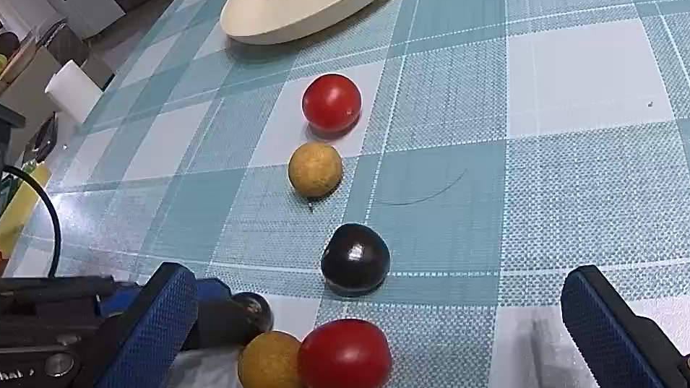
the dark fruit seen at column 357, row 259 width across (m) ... 0.025
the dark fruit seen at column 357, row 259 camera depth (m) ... 0.162
